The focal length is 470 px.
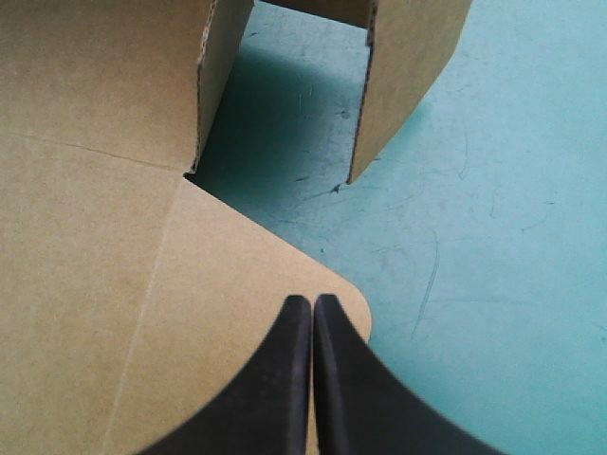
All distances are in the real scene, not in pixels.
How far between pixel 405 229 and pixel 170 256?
114 mm

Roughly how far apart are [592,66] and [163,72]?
223 mm

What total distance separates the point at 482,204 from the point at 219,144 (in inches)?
5.31

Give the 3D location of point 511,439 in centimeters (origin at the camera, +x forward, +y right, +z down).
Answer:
(20.0, 8.8, 9.9)

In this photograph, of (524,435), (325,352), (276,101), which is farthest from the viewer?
(276,101)

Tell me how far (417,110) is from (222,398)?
0.200 metres

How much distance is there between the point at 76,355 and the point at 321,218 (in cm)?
12.9

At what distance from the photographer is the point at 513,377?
207 millimetres

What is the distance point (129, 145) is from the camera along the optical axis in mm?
241

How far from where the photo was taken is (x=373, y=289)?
0.722 ft

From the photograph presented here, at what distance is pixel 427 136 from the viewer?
238mm

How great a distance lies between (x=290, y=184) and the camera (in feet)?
0.775

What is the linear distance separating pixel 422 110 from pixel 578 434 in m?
0.162

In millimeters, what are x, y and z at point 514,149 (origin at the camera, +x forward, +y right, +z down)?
(234, 105, -28)

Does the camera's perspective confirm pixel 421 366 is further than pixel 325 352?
Yes

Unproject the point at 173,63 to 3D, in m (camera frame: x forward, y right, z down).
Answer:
(0.253, -0.070, -0.077)

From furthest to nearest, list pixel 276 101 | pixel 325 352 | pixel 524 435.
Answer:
pixel 276 101 → pixel 524 435 → pixel 325 352

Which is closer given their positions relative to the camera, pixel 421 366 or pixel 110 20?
pixel 421 366

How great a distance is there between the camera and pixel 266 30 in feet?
0.853

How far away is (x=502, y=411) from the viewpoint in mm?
203

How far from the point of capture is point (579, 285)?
21.5 centimetres

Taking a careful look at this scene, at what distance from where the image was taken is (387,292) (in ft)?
0.719
